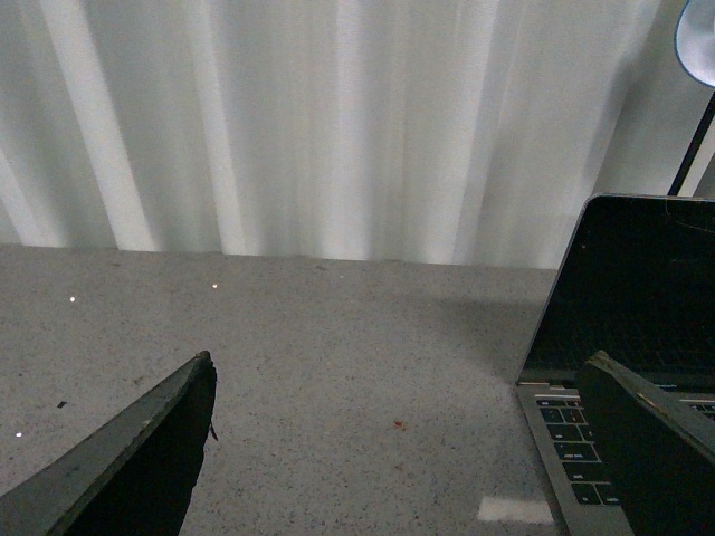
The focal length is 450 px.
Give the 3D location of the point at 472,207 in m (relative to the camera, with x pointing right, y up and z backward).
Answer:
(0.153, 0.090, -0.593)

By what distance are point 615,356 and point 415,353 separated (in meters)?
0.187

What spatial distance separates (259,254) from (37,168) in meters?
0.314

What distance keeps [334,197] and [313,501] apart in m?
0.369

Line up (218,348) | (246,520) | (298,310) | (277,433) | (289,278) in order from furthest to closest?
1. (289,278)
2. (298,310)
3. (218,348)
4. (277,433)
5. (246,520)

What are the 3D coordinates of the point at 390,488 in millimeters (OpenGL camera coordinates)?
(25, -164, -340)

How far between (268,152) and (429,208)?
0.223 m

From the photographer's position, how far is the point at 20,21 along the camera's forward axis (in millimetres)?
504

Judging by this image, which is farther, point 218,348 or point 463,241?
point 463,241

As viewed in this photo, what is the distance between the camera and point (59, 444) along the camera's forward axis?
362 mm

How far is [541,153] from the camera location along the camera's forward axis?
1.888ft

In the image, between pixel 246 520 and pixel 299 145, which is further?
pixel 299 145

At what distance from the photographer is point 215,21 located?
0.470 meters

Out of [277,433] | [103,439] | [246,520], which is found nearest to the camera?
[103,439]

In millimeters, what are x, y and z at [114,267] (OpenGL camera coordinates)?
(-330, 10, -603)

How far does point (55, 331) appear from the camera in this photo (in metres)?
0.484

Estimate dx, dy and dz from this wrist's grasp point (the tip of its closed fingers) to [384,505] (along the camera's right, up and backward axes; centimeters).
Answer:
(1.2, -14.9, -22.6)

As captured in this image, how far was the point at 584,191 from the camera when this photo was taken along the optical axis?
0.578m

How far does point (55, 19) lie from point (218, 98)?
18.5 centimetres

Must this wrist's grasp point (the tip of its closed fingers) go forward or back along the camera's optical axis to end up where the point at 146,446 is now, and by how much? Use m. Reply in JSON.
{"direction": "back", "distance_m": 0.031}

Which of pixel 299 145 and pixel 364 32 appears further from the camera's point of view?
pixel 299 145

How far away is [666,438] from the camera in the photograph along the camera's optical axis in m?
0.076

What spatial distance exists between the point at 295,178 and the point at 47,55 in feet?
1.050

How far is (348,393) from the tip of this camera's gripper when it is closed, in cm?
33.3

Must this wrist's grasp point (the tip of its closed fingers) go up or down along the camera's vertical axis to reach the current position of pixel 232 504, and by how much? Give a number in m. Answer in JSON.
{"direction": "down", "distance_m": 0.147}

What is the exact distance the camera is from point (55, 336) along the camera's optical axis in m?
0.476

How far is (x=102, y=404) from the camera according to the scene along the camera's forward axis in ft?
1.310
